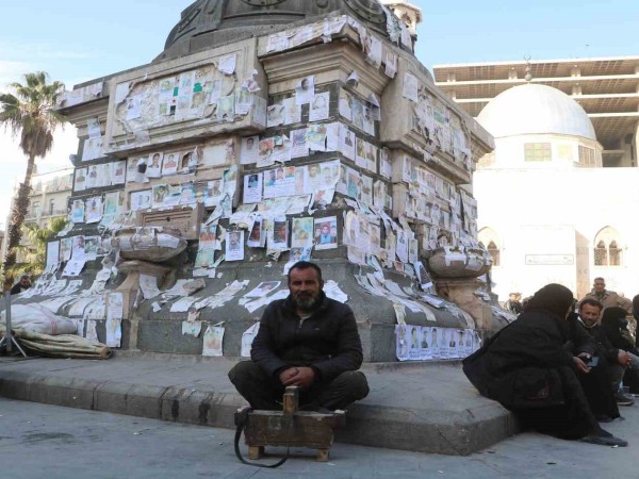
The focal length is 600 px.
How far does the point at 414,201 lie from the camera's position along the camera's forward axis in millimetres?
7384

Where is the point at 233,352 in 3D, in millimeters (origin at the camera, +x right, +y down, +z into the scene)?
(-781, 1034, 5484)

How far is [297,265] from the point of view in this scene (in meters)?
3.47

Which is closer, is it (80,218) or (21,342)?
(21,342)

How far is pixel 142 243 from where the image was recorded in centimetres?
631

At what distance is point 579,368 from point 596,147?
38712 millimetres

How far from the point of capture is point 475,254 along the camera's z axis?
23.8ft

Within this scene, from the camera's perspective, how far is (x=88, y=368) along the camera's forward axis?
202 inches

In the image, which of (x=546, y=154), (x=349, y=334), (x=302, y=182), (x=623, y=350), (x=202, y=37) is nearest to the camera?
(x=349, y=334)

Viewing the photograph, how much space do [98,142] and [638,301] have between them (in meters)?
7.58

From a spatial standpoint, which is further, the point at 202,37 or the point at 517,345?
the point at 202,37

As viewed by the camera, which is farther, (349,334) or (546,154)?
(546,154)

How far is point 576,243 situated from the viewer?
107 ft

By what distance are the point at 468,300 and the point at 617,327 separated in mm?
1831

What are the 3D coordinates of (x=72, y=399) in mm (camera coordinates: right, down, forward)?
(-1821, 1184, 4454)

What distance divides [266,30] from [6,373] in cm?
462

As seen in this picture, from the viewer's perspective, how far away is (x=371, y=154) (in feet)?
22.5

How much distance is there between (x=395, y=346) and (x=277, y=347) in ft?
6.58

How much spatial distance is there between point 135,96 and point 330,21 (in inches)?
116

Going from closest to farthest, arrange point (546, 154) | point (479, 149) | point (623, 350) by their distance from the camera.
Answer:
point (623, 350), point (479, 149), point (546, 154)

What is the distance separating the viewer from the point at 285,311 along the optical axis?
355cm

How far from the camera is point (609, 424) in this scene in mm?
4244

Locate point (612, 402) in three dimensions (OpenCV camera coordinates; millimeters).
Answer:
(2116, 1179, 4313)
